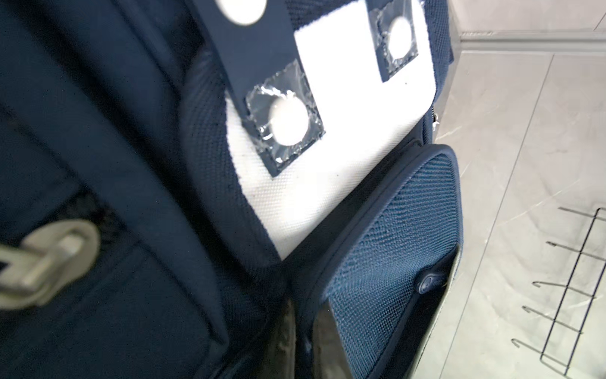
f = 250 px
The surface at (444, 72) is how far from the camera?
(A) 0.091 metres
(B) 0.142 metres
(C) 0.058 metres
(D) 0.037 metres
B
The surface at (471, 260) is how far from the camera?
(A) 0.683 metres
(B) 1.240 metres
A
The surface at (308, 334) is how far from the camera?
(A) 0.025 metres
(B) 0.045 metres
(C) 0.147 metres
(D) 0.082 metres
D
